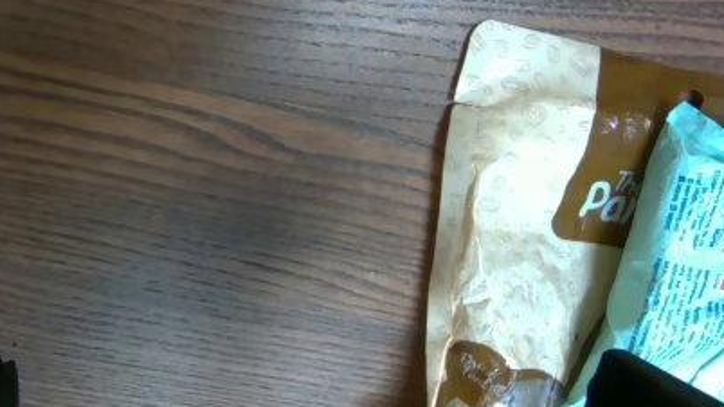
Input: For this image, determine the depth of the surface at (337, 67). Roughly is fine.
Output: 19 centimeters
Input: Report the point-to-point distance between the surface at (337, 67) and the surface at (135, 303). Roughly is fine.
Output: 11 centimeters
Input: How far is the surface at (135, 303) from where the picture was taken? Roughly is fine.
Output: 20 centimeters
